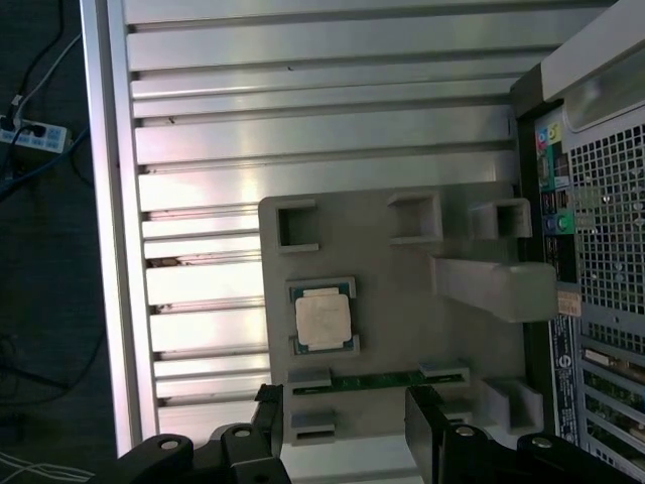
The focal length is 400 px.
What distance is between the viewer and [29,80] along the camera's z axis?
1.13 metres

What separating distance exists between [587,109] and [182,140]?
0.30 meters

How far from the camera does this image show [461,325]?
13.35 inches

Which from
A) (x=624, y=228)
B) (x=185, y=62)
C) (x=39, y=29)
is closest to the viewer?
(x=624, y=228)

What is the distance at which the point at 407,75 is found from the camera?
340mm

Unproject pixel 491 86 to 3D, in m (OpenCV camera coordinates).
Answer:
(0.146, -0.139, 0.342)

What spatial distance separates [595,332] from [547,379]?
0.07m

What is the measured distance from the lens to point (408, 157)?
1.117 ft

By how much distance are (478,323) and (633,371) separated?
110 mm

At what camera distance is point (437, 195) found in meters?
0.30

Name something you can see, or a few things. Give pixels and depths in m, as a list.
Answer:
- cpu (323, 318): 0.320 m
- grey plastic tray (403, 292): 0.337 m
- thin green memory stick (373, 379): 0.329 m

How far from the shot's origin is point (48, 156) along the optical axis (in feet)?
3.67

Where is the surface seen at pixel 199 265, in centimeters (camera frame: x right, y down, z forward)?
(-10.5, 1.6, 33.8)

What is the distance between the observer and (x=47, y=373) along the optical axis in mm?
1143

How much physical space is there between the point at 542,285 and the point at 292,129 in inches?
8.98

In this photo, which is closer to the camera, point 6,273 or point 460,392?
point 460,392

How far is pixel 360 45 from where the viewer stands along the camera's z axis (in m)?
0.34

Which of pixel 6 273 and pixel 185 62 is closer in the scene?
pixel 185 62
